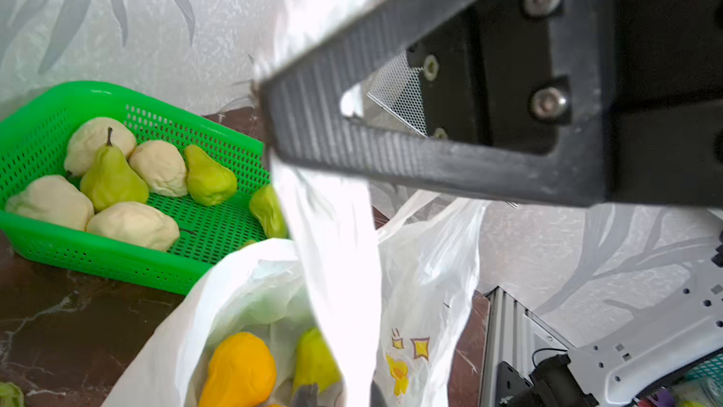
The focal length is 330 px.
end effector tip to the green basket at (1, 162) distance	424 millimeters
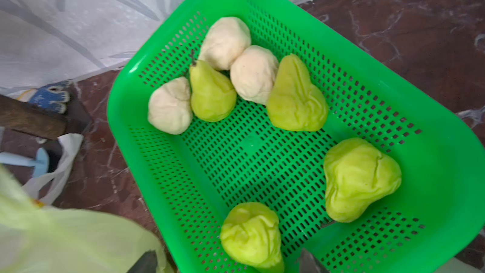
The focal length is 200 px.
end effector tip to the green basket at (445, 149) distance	194 millimeters
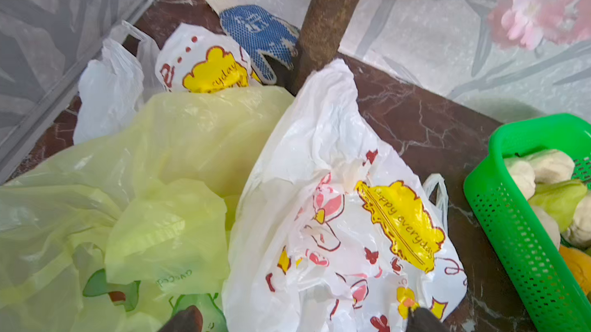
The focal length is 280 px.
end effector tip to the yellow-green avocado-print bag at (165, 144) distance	166 millimeters
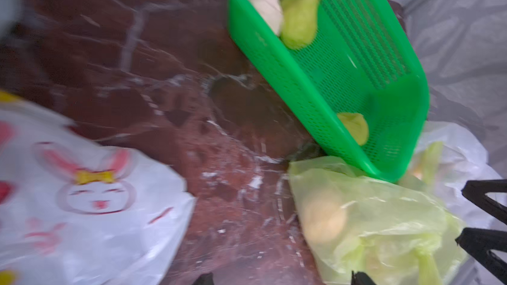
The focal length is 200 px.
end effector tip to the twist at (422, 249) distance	258 millimeters
